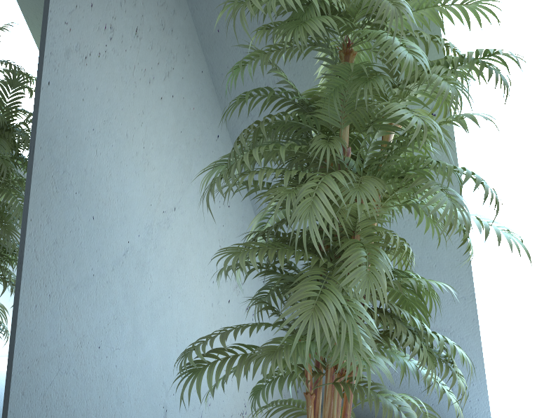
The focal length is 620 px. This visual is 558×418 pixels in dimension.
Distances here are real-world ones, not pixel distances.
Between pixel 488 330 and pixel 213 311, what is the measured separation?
1.36 m

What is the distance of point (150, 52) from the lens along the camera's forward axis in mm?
2609

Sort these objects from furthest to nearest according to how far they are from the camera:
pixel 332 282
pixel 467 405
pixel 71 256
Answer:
pixel 467 405 → pixel 71 256 → pixel 332 282

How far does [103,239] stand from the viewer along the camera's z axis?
2.44m

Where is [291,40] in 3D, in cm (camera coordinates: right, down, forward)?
(4, -50, 185)

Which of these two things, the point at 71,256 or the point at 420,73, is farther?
the point at 71,256

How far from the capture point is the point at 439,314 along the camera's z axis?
9.92 ft

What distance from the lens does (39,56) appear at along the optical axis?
2.18 metres

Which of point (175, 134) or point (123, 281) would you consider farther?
point (175, 134)

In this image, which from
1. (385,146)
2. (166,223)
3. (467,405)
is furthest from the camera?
(467,405)

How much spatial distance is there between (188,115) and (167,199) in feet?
1.31

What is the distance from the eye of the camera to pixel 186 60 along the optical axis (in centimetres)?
280

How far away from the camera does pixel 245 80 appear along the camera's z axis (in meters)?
2.85

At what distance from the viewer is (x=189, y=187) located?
112 inches

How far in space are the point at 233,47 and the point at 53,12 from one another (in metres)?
0.83

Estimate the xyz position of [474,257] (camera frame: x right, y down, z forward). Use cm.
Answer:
(88, 22, 281)

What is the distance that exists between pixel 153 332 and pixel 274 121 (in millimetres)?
1273

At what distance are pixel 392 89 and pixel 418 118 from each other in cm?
38

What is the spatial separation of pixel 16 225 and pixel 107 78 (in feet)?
2.23

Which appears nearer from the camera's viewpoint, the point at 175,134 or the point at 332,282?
the point at 332,282

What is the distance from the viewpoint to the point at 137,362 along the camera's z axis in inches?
104

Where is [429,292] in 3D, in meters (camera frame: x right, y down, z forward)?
(0.48, 0.27, 1.98)

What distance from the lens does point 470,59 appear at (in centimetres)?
164
